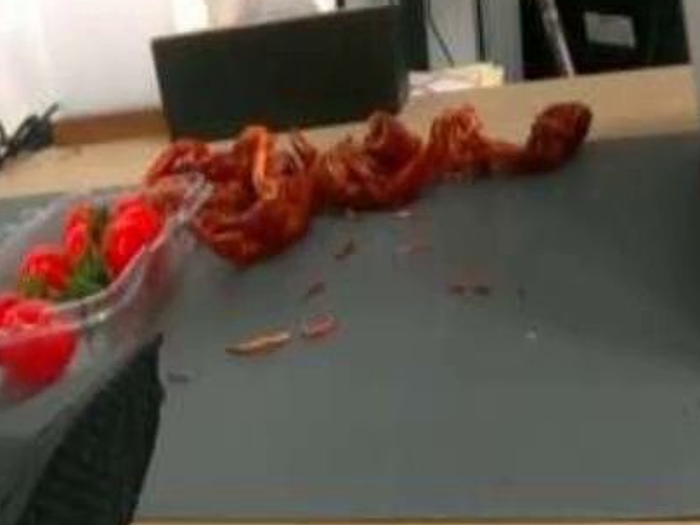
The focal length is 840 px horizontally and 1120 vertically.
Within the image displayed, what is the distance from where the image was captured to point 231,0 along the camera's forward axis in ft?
2.73

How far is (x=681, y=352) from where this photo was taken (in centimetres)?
32.6

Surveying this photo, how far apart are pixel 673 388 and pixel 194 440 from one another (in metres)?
0.19

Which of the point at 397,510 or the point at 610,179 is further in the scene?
the point at 610,179

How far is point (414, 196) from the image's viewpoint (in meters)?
0.55

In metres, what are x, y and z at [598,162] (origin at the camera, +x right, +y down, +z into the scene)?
(0.170, -0.051, 0.564)

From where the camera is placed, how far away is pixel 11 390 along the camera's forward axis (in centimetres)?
39.2

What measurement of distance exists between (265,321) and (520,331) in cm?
13.0

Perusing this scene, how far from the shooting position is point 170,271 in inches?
18.72

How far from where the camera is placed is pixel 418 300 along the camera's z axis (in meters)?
0.42

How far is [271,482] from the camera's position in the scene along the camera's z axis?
0.993ft

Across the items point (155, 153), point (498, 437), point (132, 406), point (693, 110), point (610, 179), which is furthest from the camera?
point (155, 153)

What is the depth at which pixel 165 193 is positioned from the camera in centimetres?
55.5

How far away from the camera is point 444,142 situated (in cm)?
57.9

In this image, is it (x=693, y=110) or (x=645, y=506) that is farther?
(x=693, y=110)

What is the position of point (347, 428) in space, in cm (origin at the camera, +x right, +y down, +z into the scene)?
(0.0, 4.9, 32.6)

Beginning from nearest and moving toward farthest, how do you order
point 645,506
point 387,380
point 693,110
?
point 645,506
point 387,380
point 693,110

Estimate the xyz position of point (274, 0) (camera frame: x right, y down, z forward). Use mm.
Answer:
(-70, -186, 824)

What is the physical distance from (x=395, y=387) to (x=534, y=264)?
0.12m

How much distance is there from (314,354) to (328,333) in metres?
0.02

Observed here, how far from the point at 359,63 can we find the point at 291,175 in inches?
10.38

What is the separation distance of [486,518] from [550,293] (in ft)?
0.50

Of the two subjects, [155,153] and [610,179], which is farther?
[155,153]
